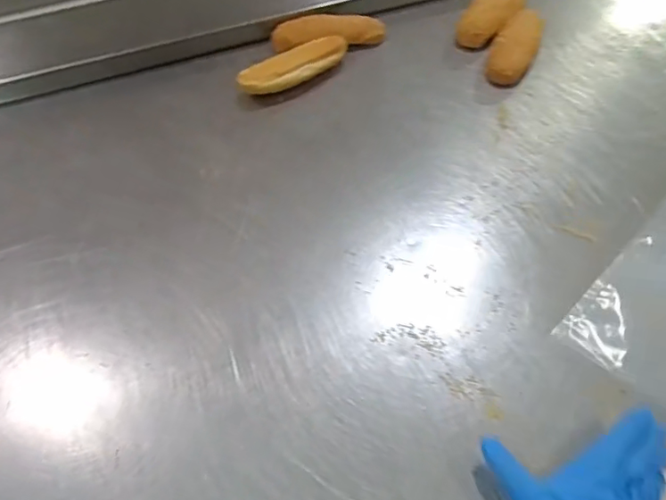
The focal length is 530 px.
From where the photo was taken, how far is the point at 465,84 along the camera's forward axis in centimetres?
81.2

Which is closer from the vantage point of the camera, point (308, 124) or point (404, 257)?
point (404, 257)

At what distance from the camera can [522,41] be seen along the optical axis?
2.640ft

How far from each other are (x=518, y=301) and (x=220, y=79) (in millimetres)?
559

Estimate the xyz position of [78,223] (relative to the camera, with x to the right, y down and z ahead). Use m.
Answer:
(-0.339, -0.035, 0.698)

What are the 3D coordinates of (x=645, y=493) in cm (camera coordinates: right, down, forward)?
(26.8, 20.9, 46.4)

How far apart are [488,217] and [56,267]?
54.3 centimetres

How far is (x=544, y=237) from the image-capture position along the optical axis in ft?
2.084

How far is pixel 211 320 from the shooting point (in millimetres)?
609

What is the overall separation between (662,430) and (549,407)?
0.096m

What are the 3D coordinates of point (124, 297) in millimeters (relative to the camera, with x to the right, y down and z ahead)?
(-252, 58, 634)

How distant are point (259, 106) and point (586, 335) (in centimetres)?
53.9

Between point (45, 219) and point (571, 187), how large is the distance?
0.691 m

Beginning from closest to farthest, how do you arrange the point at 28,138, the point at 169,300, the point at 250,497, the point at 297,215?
the point at 250,497, the point at 169,300, the point at 297,215, the point at 28,138

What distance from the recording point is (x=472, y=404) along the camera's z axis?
541mm

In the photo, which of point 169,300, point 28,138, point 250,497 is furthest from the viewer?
point 28,138

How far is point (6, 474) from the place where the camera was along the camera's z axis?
51.2 cm

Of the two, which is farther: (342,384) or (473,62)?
(473,62)

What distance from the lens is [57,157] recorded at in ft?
2.468

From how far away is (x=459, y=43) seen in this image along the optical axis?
851 mm

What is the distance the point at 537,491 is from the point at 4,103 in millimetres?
891

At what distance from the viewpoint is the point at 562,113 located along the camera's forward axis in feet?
2.511

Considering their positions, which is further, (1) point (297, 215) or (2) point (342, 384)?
(1) point (297, 215)
